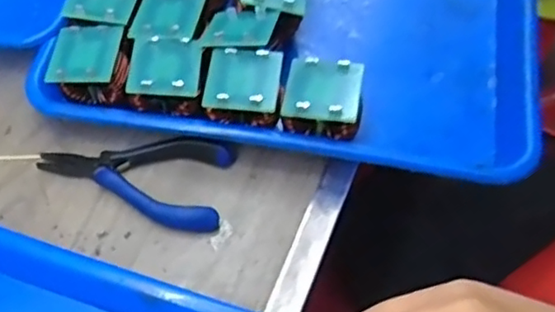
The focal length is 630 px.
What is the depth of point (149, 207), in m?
0.40
